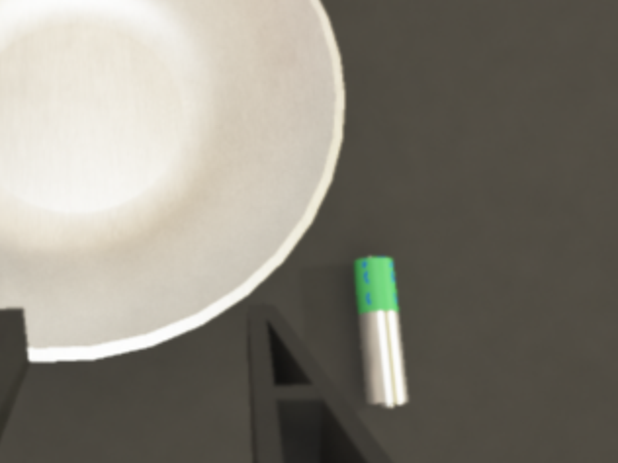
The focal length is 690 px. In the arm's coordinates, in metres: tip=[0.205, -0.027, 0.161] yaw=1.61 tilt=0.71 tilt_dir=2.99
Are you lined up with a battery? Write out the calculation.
Battery: at (380, 333)
Spot straight below the gripper: (124, 370)
Error right in the picture ≈ 0.087 m
Error up in the picture ≈ 0.011 m
Picture right, in the arm's axes = (cos(yaw), sin(yaw)) = (cos(1.61), sin(1.61)) = (-0.039, 0.999)
Picture up, in the arm's axes = (-sin(yaw), cos(yaw)) = (-0.999, -0.039)
Move = error right × picture right + error up × picture up = 0.087 × (-0.039, 0.999) + 0.011 × (-0.999, -0.039) = (-0.014, 0.086) m
Goal = tip + move = (0.205, -0.027) + (-0.014, 0.086) = (0.191, 0.059) m
Length of the move = √((-0.014)² + 0.086²) = 0.087 m
Lined up (within 0.02 m)? 0.087 ≥ 0.02, so no
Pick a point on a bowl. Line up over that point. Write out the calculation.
Bowl: at (51, 102)
Spot straight below the gripper: (124, 370)
Error right in the picture ≈ -0.031 m
Error up in the picture ≈ 0.095 m
Picture right, in the arm's axes = (cos(yaw), sin(yaw)) = (cos(1.61), sin(1.61)) = (-0.039, 0.999)
Picture up, in the arm's axes = (-sin(yaw), cos(yaw)) = (-0.999, -0.039)
Move = error right × picture right + error up × picture up = -0.031 × (-0.039, 0.999) + 0.095 × (-0.999, -0.039) = (-0.094, -0.035) m
Goal = tip + move = (0.205, -0.027) + (-0.094, -0.035) = (0.111, -0.062) m
Length of the move = √((-0.094)² + (-0.035)²) = 0.100 m
Lined up to begin with (within 0.02 m)? 0.100 ≥ 0.02, so no
